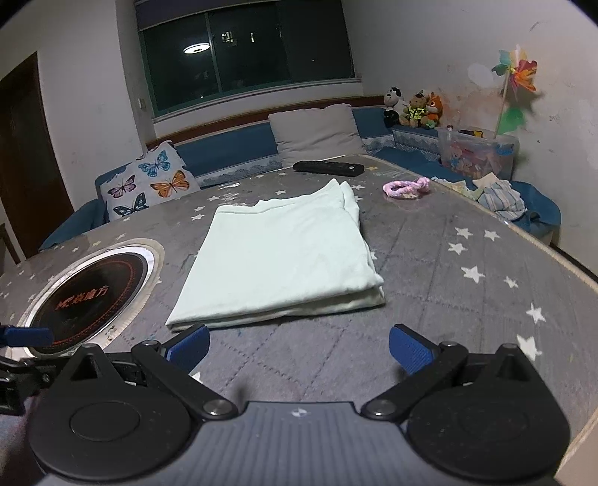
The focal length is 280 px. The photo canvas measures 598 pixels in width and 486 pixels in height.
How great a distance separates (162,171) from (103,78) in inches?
39.75

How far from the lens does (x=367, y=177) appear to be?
50.3cm

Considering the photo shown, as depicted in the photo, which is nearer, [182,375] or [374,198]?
[182,375]

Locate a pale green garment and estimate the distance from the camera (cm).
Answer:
[283, 254], 26.8 cm

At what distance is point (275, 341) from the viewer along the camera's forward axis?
0.679 ft

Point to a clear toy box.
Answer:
[478,157]

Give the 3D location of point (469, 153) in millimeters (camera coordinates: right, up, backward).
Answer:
(885, 546, -1165)

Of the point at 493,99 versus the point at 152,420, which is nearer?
the point at 152,420

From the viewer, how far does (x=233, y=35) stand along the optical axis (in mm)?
2012

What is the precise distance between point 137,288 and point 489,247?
0.423m

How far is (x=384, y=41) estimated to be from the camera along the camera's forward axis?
5.766 feet

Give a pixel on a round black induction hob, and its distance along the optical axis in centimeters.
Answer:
(93,295), 31.4 centimeters

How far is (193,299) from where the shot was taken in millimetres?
244

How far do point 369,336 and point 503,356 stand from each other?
126 millimetres

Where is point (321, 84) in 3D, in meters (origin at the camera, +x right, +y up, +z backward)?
(0.231, 1.722, -2.354)

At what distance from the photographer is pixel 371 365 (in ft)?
0.568

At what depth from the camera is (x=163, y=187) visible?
1537 mm

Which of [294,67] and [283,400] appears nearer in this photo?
[283,400]

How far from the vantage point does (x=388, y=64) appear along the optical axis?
1.865m

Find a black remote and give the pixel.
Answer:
(329,166)

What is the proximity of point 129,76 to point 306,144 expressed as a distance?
1548 millimetres

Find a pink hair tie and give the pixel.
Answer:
(405, 187)
